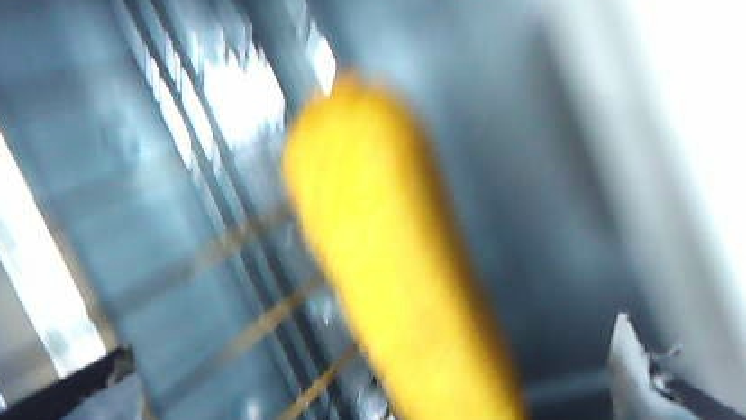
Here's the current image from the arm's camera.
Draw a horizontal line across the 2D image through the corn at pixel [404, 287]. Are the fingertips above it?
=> no
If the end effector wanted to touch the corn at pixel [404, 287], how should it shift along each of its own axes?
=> right: 0.006 metres, down: 0.023 metres, forward: 0.076 metres
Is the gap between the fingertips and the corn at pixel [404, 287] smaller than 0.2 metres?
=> yes
